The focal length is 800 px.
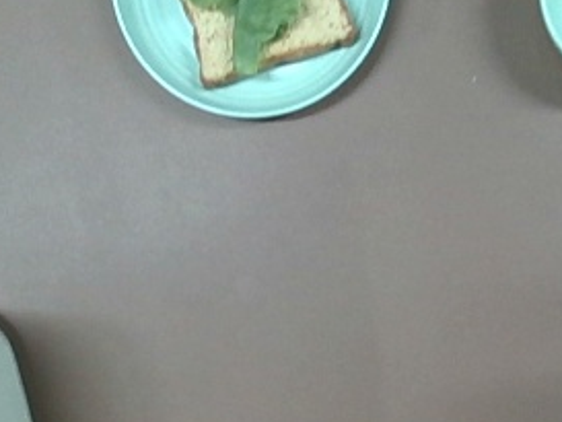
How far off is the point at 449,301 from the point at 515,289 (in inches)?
1.99

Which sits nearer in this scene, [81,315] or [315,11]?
[315,11]

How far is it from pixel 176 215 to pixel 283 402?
0.17 m

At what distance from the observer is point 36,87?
0.63 m

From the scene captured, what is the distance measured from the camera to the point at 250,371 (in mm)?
612

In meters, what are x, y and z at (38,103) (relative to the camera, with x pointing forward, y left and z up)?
(0.633, 0.180, 0.078)

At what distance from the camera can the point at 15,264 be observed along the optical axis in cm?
63.5

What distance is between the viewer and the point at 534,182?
58.9 cm

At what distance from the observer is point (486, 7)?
1.953ft

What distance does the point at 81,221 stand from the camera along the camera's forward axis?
629mm

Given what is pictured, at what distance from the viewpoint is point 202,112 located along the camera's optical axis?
2.031 feet

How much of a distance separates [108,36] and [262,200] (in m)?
0.17

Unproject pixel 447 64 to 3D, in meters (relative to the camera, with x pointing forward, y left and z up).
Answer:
(0.598, -0.123, 0.106)

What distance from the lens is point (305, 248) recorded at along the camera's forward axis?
1.996 feet

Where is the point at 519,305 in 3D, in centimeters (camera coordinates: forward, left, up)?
(58.9, -18.1, -7.1)

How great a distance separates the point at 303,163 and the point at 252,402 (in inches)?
7.37

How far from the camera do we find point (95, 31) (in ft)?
2.06

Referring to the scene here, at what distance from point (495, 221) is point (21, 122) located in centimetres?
36.4

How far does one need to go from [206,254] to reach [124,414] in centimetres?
14.3

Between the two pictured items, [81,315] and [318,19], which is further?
[81,315]
